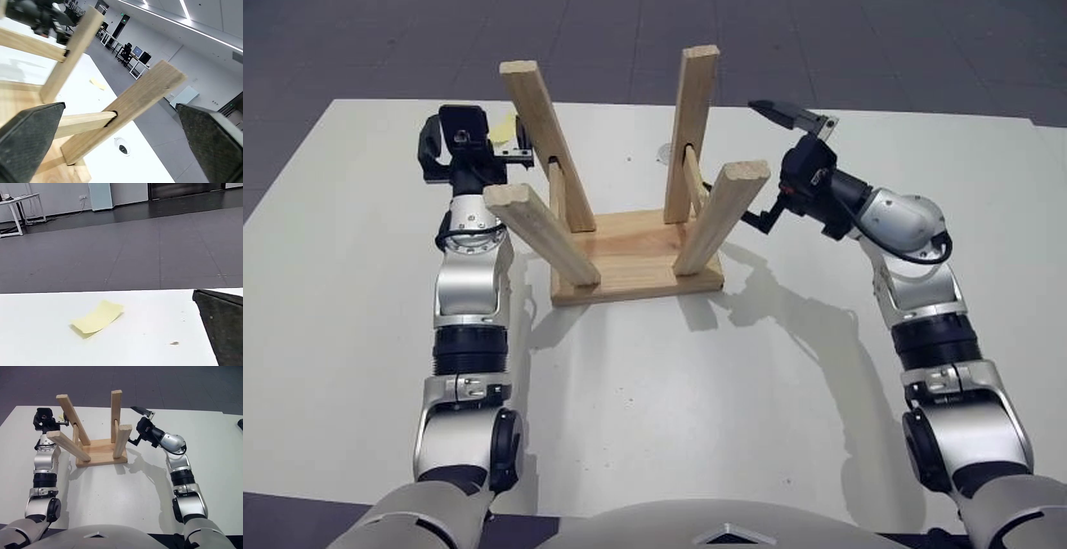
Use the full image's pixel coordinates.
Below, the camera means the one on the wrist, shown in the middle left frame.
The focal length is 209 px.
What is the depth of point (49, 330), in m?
0.353
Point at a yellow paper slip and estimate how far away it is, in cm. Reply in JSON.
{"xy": [96, 316], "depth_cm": 35.7}
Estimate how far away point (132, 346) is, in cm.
28.7
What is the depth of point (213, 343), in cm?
8.5
